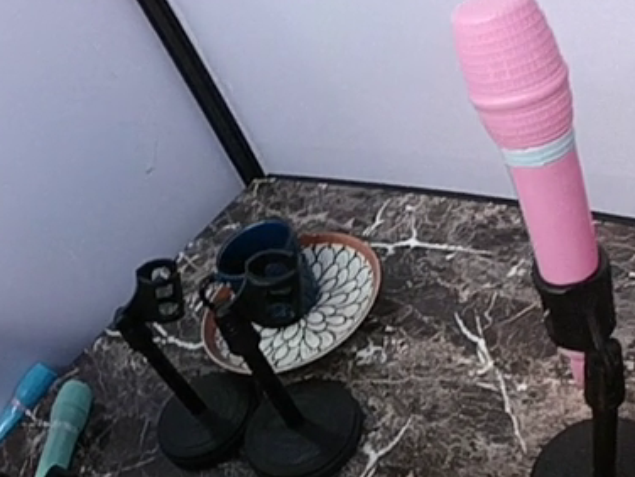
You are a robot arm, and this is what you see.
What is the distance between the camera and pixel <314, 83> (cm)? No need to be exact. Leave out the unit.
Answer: 76
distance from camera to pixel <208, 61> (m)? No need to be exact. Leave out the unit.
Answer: 0.86
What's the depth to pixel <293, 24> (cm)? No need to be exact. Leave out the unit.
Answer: 70
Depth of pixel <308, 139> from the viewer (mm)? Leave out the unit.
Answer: 856
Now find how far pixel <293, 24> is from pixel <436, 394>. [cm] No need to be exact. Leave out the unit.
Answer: 48
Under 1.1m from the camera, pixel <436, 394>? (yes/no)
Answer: Yes.
